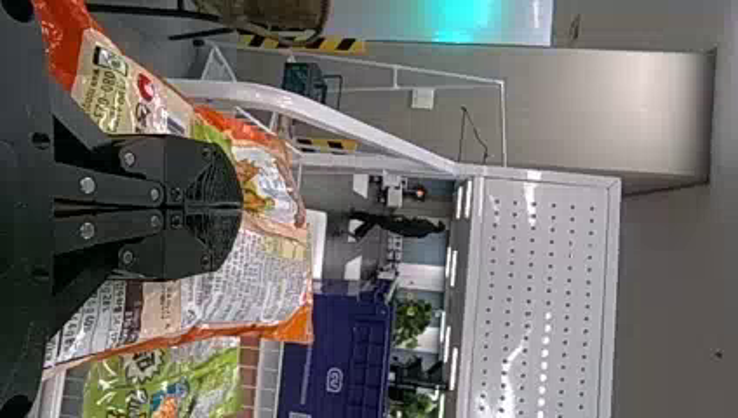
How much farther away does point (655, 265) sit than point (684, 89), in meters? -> 0.35 m
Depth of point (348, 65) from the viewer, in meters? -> 2.25 m
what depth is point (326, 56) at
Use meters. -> 2.25 m
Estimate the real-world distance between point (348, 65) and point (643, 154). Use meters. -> 1.71 m
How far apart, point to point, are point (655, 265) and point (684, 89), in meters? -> 1.07 m
